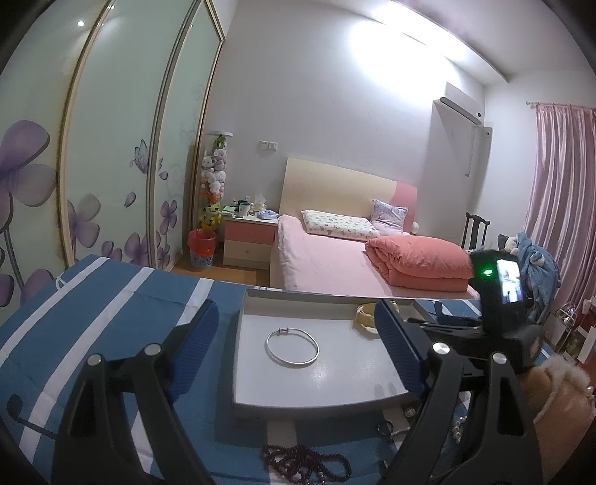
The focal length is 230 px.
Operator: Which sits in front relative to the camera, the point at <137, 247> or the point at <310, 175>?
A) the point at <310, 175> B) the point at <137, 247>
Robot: B
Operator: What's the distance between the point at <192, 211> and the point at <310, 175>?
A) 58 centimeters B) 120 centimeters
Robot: B
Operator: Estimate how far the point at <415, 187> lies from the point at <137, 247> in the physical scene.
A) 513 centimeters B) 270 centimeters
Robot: B
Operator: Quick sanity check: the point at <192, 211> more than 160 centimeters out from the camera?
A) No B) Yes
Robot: B
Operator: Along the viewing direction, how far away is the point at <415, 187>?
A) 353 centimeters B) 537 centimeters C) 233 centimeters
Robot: C
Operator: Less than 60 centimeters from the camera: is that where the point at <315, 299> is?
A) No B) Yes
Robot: B
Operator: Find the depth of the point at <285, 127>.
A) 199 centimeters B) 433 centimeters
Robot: A
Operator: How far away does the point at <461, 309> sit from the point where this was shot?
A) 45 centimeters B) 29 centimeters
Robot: A
